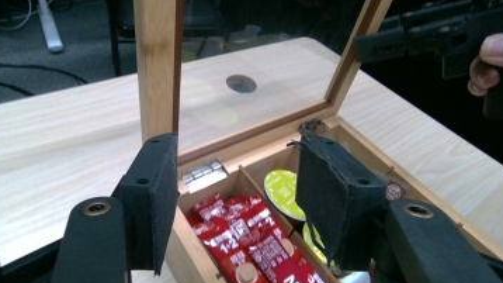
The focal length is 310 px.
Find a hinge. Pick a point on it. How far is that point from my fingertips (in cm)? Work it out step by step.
Where the fingertips would meet: at (239, 164), depth ≈ 11.4 cm
Hinge: at (208, 173), depth ≈ 26.3 cm
Ahead = object depth - fingertip depth = 26.3 - 11.4 = 14.9 cm
Right of the fingertips ≈ -1.4 cm
Down from the fingertips ≈ 1.8 cm
Straight-line distance = sqrt(ahead^2 + right^2 + down^2) = sqrt(14.9^2 + (-1.4)^2 + 1.8^2) = 15.1 cm
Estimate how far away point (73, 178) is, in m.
0.33
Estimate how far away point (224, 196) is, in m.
0.28
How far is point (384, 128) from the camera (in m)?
0.46
